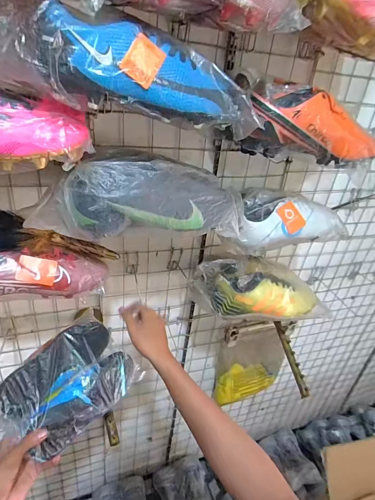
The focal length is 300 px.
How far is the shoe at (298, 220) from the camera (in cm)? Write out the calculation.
Opposite edges: (239, 231), (347, 231)
Physical size parallel to the image plane ≈ 22.0 cm
Apparent size = 347 − 239 = 108 px
Distance = focal length × physical size / apparent size = 300 × 22.0 / 108 = 61.1 cm
